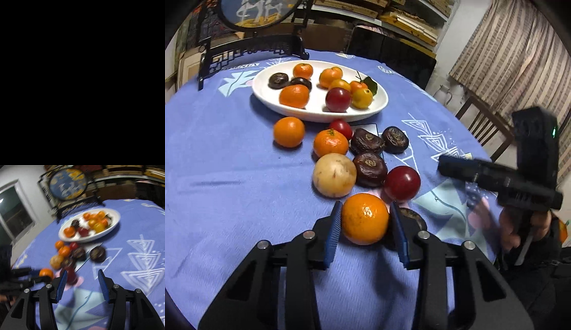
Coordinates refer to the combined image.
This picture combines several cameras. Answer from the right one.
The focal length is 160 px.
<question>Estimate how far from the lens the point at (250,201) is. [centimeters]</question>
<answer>11.1</answer>
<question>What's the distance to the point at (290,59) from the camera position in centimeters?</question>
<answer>40.2</answer>
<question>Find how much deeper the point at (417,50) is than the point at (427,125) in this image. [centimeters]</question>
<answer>82.1</answer>
